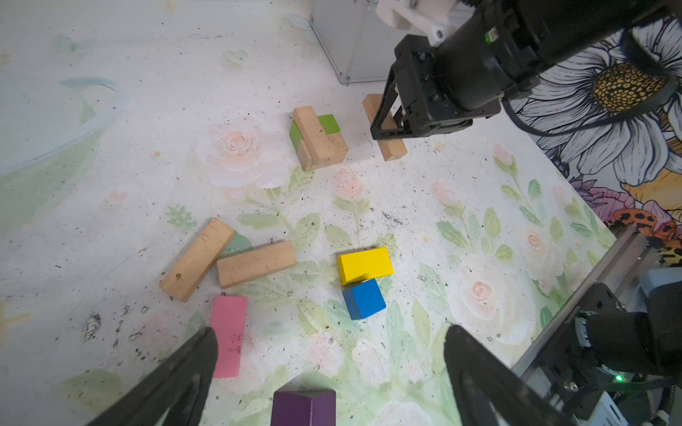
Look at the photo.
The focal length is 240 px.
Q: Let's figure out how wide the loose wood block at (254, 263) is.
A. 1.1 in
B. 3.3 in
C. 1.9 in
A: A. 1.1 in
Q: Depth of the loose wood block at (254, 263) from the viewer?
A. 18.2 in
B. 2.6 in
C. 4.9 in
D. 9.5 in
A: D. 9.5 in
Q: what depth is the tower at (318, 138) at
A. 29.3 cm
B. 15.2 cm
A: A. 29.3 cm
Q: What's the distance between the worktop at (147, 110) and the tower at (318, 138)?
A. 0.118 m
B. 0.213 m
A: B. 0.213 m
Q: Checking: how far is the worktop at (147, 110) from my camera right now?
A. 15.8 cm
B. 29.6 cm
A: B. 29.6 cm
